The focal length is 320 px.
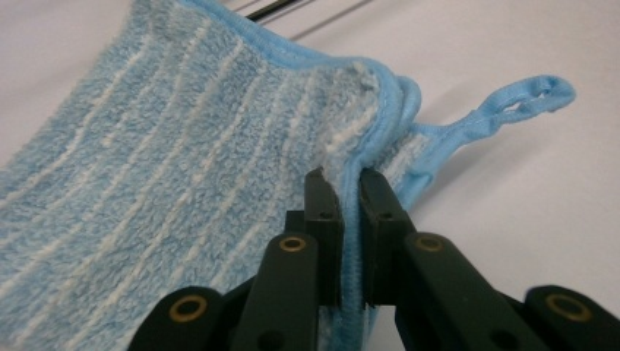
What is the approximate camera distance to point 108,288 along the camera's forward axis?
0.105 m

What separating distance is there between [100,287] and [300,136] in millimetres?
89

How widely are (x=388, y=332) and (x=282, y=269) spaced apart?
2.54 inches

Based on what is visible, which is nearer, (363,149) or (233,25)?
(363,149)

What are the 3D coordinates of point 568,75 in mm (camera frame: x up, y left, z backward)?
(52, -134, -164)

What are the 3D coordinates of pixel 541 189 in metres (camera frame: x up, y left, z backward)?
(-0.006, -0.102, -0.139)

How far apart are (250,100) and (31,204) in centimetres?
9.9

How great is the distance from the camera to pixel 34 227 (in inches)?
4.73

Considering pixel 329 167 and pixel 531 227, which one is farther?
pixel 531 227

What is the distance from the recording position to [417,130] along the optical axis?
0.374ft

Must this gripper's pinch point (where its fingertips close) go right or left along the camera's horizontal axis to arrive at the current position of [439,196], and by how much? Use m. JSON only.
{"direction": "right", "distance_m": 0.047}

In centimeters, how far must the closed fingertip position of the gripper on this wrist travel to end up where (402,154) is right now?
2.7

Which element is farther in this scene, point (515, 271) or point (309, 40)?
point (309, 40)

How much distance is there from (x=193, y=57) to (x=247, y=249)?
0.341ft

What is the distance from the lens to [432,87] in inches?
6.40

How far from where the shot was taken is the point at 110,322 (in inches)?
3.99

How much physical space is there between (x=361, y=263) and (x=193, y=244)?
66 mm

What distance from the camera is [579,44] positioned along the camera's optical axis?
0.172 metres

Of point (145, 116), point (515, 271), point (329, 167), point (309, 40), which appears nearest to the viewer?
point (329, 167)

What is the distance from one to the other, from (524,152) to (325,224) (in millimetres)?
122

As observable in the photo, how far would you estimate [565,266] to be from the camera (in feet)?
0.413

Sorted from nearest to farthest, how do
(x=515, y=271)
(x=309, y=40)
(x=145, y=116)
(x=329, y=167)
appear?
(x=329, y=167) → (x=515, y=271) → (x=145, y=116) → (x=309, y=40)

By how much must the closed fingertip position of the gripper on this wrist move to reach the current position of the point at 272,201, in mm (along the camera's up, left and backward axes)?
(-2, 24, -10)

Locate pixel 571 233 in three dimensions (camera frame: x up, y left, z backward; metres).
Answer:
(-0.024, -0.109, -0.131)

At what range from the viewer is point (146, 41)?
0.562ft

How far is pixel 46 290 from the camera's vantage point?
0.103m

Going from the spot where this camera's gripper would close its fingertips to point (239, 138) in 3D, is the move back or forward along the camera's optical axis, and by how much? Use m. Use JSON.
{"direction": "forward", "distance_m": 0.026}
